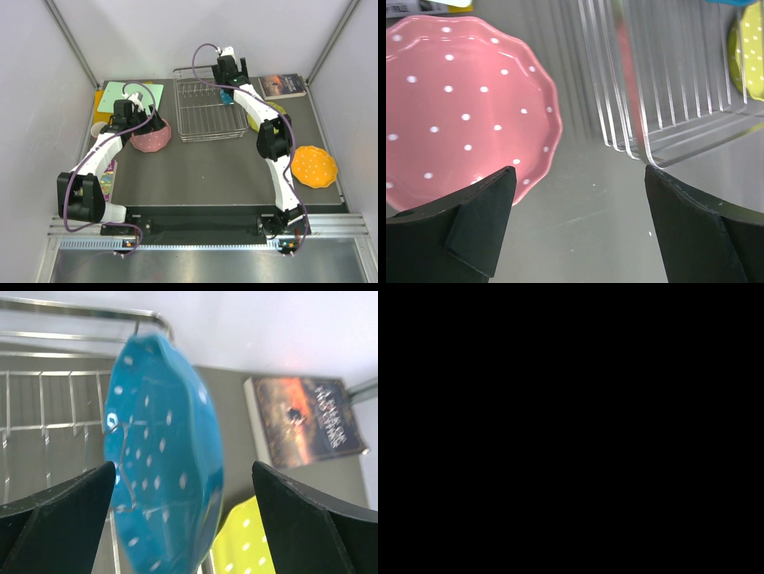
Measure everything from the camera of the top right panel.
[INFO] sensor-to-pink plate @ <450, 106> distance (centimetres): 23
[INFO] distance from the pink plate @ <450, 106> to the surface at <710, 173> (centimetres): 45
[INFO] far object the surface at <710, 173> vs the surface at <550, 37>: surface at <710, 173>
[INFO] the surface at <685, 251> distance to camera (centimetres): 9
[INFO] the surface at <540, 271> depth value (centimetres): 29
